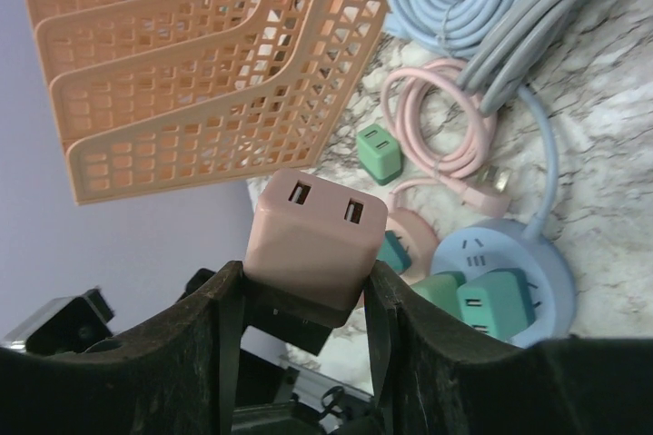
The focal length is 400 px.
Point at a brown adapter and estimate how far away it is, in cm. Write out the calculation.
Pixel: (319, 220)
Edges: (252, 224), (372, 268)
Apparent size = sqrt((372 - 252)^2 + (268 - 224)^2) = 128 px
Real size ≈ 4.0 cm
Distance from the camera = focal length * real size / apparent size = 400 * 4.0 / 128 = 12.5 cm
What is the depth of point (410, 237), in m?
0.36
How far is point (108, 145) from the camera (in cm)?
33.4
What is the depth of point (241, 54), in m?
0.42
